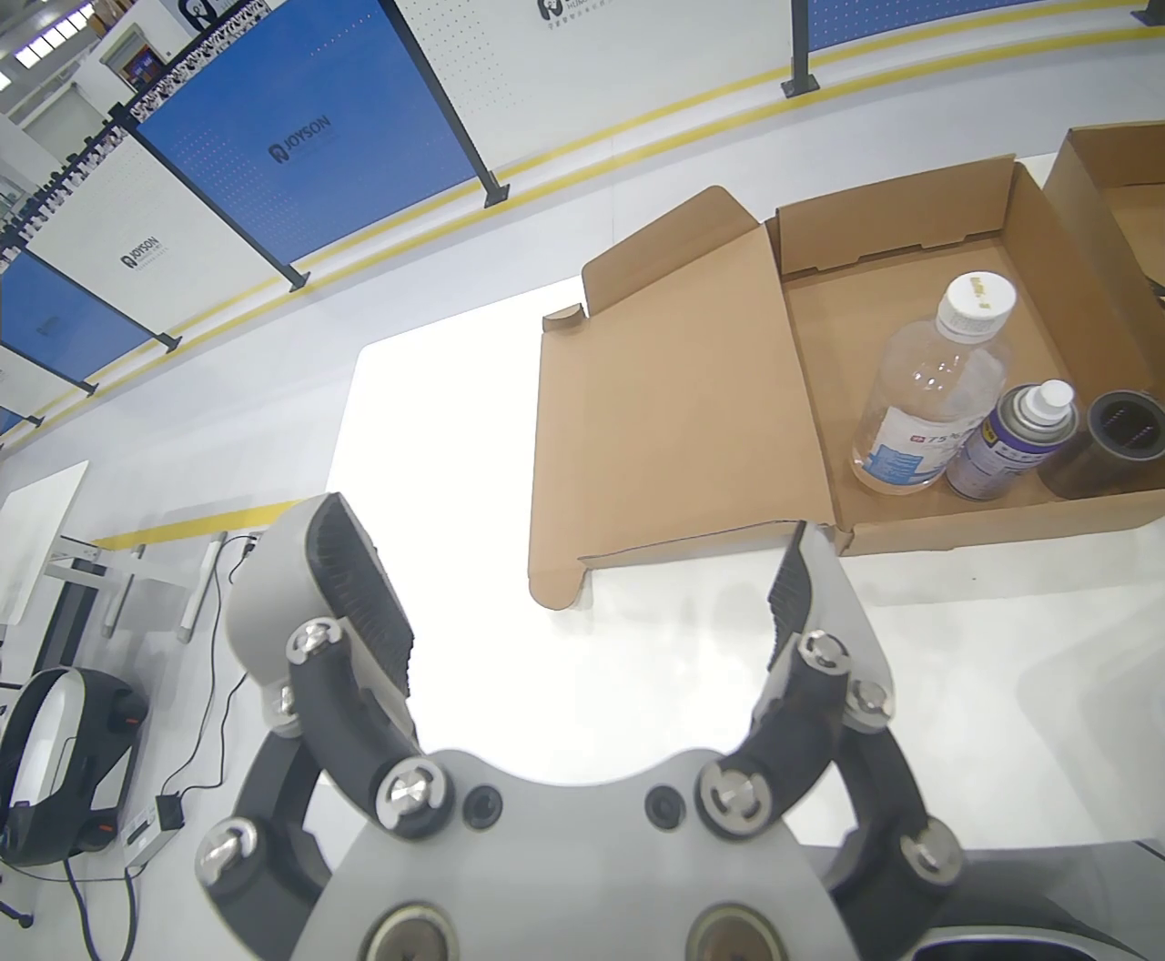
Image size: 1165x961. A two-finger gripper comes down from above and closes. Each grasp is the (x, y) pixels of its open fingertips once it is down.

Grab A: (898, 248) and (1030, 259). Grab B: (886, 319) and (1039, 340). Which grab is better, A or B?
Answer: B

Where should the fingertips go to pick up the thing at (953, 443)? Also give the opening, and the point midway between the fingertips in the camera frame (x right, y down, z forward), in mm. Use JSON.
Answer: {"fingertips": [[891, 310], [1042, 354]], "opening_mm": 75, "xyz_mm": [204, -89, 217]}

